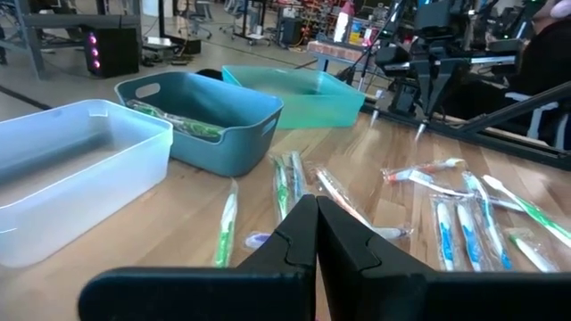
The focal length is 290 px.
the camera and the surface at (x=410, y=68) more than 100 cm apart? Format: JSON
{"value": false}
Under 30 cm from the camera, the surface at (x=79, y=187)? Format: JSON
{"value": true}
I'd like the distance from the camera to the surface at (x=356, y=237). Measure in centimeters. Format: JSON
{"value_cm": 7.2}
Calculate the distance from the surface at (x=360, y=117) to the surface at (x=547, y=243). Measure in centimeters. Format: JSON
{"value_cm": 40.9}
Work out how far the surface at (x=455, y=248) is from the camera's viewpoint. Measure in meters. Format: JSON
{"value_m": 0.325}
